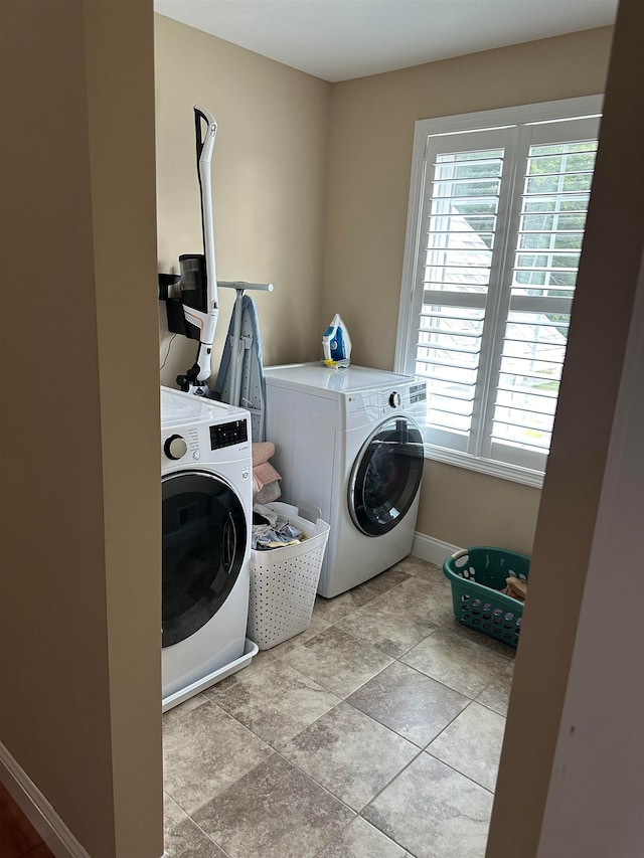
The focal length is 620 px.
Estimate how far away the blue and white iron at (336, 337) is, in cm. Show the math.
Opposite edges: (335, 314), (338, 368)
Physical size across the line of sight ~ 26.8 cm
Apparent size = sqrt((338 - 335)**2 + (368 - 314)**2) = 54 px
Depth = focal length * physical size / apparent size = 620 * 26.8 / 54 = 307.7 cm
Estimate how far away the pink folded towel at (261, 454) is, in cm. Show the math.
Opposite edges: (255, 442), (255, 467)
Physical size across the line of sight ~ 10.6 cm
Apparent size = 467 - 442 = 25 px
Depth = focal length * physical size / apparent size = 620 * 10.6 / 25 = 262.9 cm
